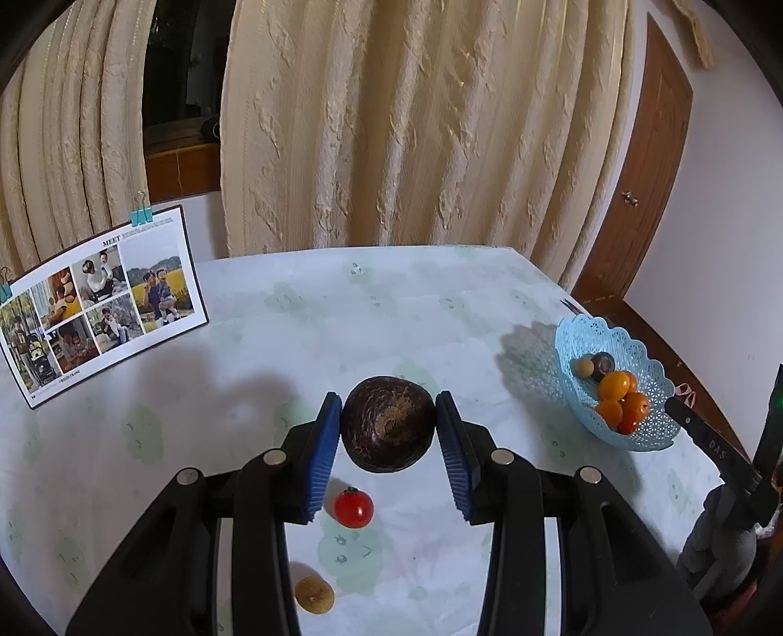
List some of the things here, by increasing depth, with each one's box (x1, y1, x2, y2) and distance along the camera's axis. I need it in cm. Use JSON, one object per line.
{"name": "red cherry tomato", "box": [333, 487, 374, 529], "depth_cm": 17.6}
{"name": "teal binder clip", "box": [130, 191, 153, 227], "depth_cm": 22.3}
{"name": "red cherry tomato", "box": [617, 417, 639, 435], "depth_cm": 25.3}
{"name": "orange fruit", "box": [594, 400, 623, 430], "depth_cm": 25.6}
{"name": "orange fruit", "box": [619, 392, 650, 434], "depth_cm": 26.5}
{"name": "orange fruit", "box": [598, 370, 630, 401], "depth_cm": 28.1}
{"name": "light blue plastic basket", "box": [555, 315, 680, 452], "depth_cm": 35.4}

